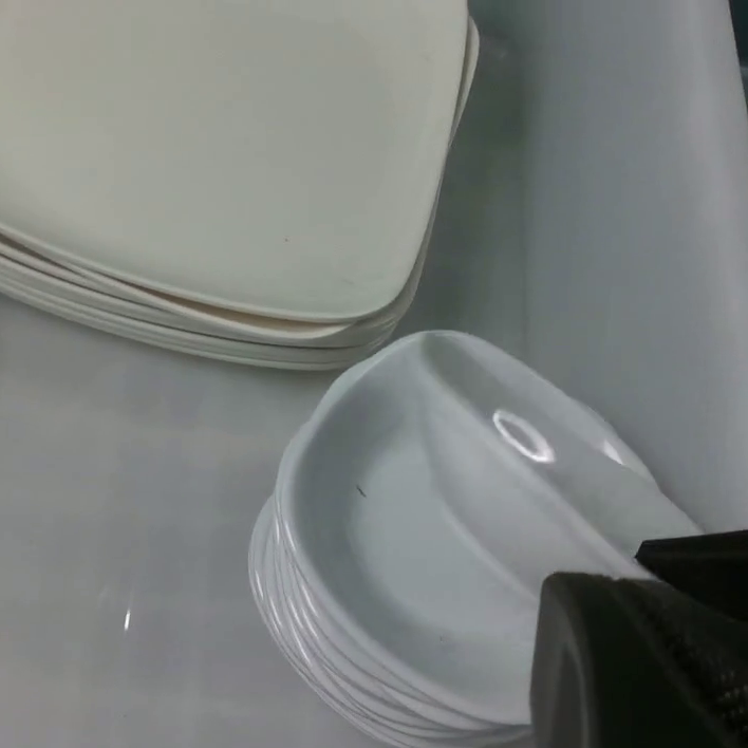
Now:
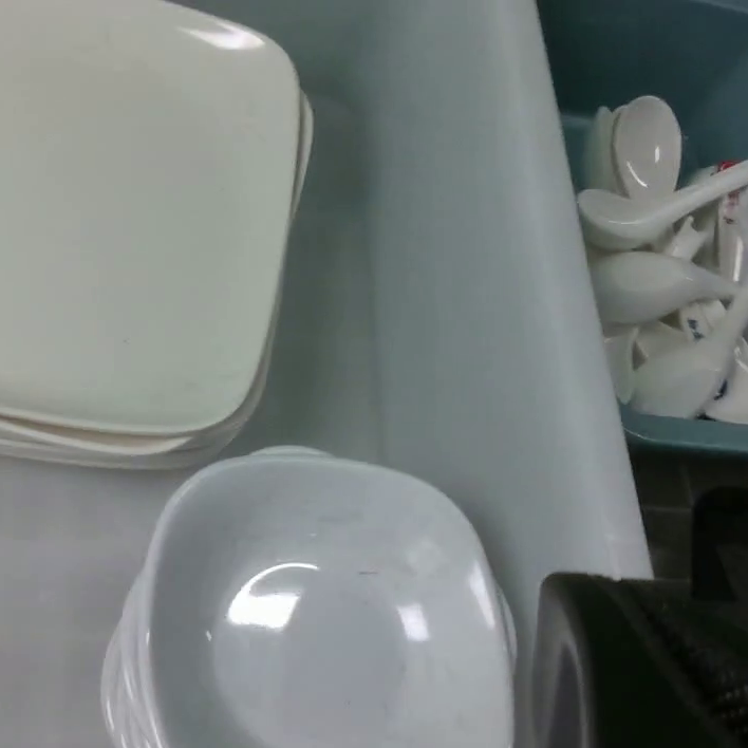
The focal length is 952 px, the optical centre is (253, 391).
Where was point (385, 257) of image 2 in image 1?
[538, 188]
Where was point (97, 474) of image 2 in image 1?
[250, 376]
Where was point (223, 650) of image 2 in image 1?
[374, 515]
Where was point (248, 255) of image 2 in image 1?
[406, 168]
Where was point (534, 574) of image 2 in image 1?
[688, 470]
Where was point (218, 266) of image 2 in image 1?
[376, 178]
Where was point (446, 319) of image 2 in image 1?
[602, 238]
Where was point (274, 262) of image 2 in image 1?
[431, 175]
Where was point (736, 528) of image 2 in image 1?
out of view
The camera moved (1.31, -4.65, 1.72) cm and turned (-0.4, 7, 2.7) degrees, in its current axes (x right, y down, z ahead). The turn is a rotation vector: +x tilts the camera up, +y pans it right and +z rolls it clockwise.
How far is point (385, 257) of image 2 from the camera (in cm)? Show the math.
Match in image 1: (538, 188)
Lens distortion: small
Corrected for the turn = (538, 188) rotated by (0.4, -7, -2.7) degrees = (406, 177)
Shift in y = 177 - 257 = -80 px
Pixels from centre = 177 - 391 = -214 px
Depth = (focal length × move down - pixels from centre × move ahead) / shift = (952 × (-4.65) - (-214) × 1.72) / (-80) = (-4426.8 - (-368.08)) / (-80) = -4058.72 / (-80) = 50.7 cm
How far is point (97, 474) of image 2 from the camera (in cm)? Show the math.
Match in image 1: (250, 376)
Lens distortion: small
Corrected for the turn = (250, 376) rotated by (0.4, -7, -2.7) degrees = (132, 372)
Shift in y = 372 - 474 = -102 px
Pixels from centre = 372 - 391 = -19 px
Depth = (focal length × move down - pixels from centre × move ahead) / shift = (952 × (-4.65) - (-19) × 1.72) / (-102) = (-4426.8 - (-32.68)) / (-102) = -4394.12 / (-102) = 43.1 cm
